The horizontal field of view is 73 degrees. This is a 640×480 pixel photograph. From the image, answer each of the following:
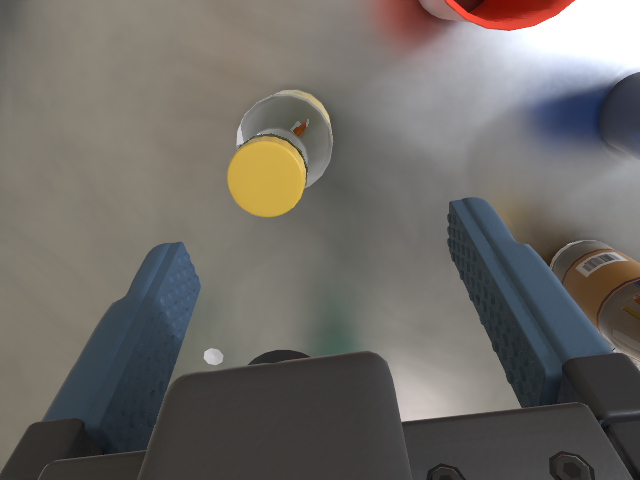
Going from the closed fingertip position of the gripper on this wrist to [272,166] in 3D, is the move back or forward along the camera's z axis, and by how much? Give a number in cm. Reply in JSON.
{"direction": "forward", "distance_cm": 3.2}

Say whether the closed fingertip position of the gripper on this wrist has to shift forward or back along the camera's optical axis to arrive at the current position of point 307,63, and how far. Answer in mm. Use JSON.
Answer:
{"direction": "forward", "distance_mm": 176}

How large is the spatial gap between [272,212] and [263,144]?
0.03 metres

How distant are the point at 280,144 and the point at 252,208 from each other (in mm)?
27

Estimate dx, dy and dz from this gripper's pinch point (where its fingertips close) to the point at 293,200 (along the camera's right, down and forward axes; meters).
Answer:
(-0.009, -0.017, 0.037)

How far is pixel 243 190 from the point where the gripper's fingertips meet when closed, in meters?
0.05

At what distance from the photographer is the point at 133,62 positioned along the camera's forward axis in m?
0.30

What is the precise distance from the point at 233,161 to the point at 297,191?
26mm

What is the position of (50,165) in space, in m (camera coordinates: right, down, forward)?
(-0.209, -0.058, 0.333)

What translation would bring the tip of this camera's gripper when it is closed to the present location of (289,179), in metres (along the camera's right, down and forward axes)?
(-0.011, -0.025, 0.034)

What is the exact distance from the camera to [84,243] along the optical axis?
356mm

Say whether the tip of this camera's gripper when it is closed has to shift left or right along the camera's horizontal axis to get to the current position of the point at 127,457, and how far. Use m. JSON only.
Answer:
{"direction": "left", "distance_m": 0.027}

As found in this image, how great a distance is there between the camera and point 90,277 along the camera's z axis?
36.8cm

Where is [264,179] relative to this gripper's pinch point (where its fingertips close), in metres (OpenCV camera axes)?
(-0.020, -0.025, 0.034)

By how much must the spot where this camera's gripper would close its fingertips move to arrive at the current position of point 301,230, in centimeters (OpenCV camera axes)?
(-1.4, -0.9, 22.2)

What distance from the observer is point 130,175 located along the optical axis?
13.19 inches

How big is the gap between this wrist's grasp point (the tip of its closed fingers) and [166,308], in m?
0.05

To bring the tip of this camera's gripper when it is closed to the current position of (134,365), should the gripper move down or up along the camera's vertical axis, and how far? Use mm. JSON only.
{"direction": "down", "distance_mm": 25}

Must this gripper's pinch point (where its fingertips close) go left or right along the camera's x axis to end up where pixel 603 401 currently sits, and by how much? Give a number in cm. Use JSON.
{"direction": "right", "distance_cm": 4.2}

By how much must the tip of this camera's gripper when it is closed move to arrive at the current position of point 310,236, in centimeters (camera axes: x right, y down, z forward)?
(-0.7, -0.5, 22.4)
